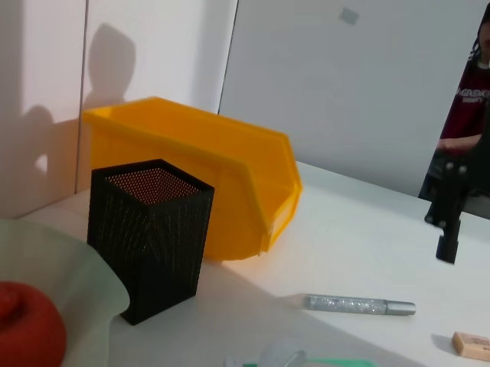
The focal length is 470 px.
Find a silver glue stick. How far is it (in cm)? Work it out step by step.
Location: (360, 306)
Opposite edges: (280, 300), (416, 310)
Size in the image = sqrt((416 - 280)^2 + (310 - 300)^2) = 136 px
Real size ≈ 13.5 cm
Distance = focal length * real size / size in the image = 470 * 13.5 / 136 = 46.7 cm
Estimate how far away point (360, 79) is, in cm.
79.9
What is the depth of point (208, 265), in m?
0.478
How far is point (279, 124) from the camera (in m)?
0.871
